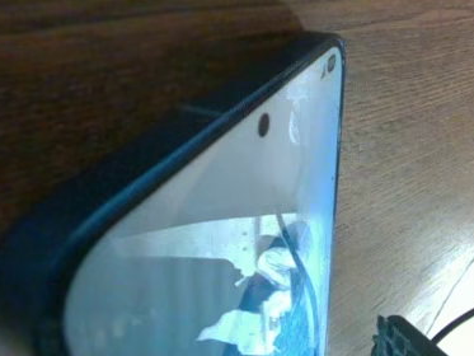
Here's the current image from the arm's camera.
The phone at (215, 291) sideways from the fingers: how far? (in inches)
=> left 0.5
